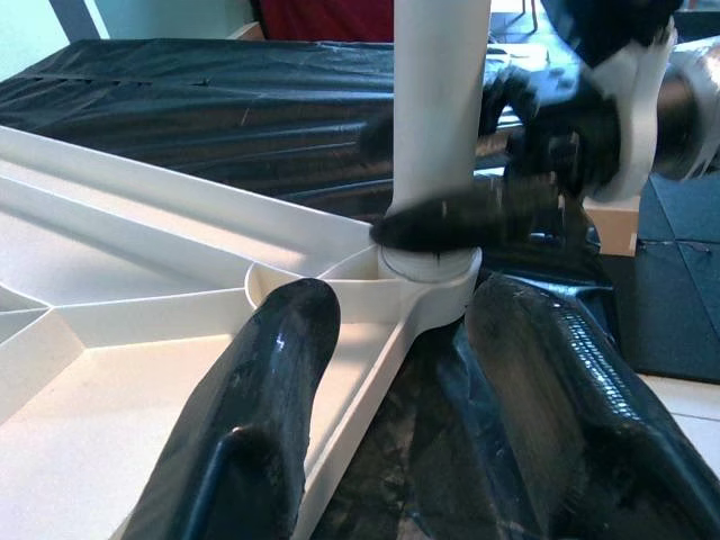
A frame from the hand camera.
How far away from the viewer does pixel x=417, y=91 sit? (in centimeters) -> 17.1 centimeters
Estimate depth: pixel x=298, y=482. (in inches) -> 2.8 inches
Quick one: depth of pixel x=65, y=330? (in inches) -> 7.9 inches
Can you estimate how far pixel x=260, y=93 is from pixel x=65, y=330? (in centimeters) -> 30.0 centimeters
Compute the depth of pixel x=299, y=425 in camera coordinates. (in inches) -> 2.8 inches
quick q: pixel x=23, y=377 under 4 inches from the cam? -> No
